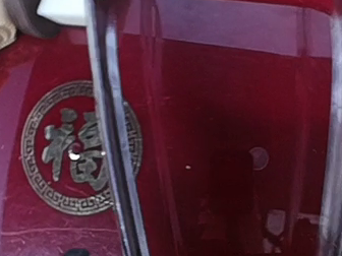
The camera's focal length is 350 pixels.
- I need to know if the red tray @ <284, 46> is closer than 20 centimetres to the camera. Return a boolean.
- true
- Could you tell me how far apart the red tray @ <284, 46> and pixel <320, 52> really are? Answer in a sentence.
- In the real scene, the red tray @ <284, 46> and pixel <320, 52> are separated by 1.5 centimetres, point to point.
- What's the distance from my viewpoint to pixel <293, 48>? Answer in a sentence.
- Seen from the camera, pixel <293, 48> lies at a depth of 12.9 centimetres.
- How far off is pixel <7, 145> from whoever took this picture? Answer in a sentence.
- In this image, the depth of pixel <7, 145> is roughly 14.5 centimetres.
- 26 centimetres — is pixel <296, 113> closer than that to the camera? Return a boolean.
- true
